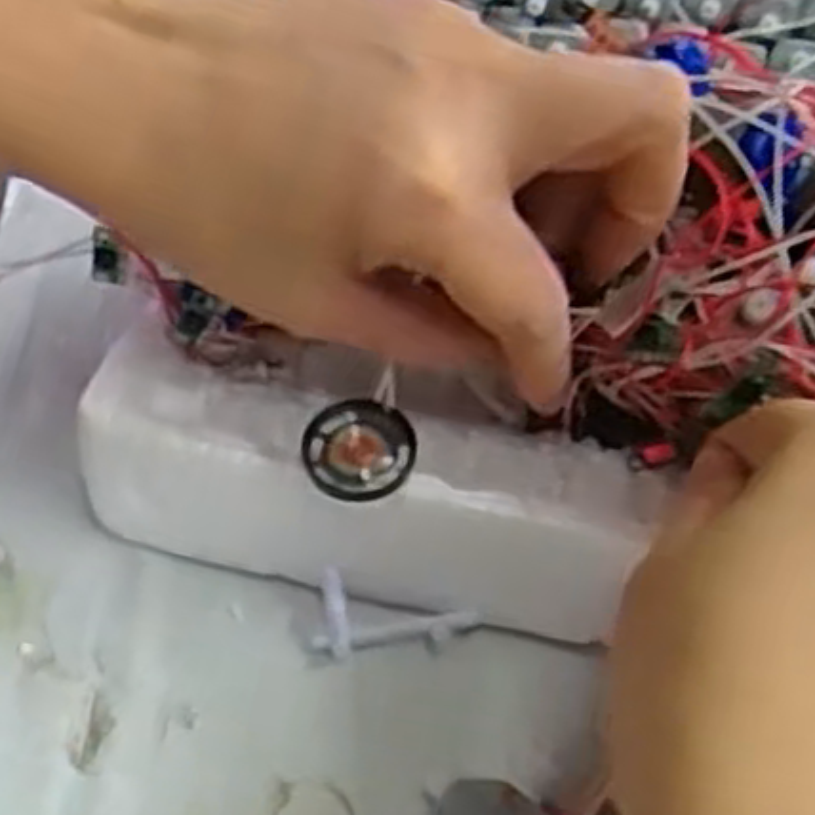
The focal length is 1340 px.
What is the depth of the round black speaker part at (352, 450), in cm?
30.7
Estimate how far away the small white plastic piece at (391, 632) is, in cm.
32.2
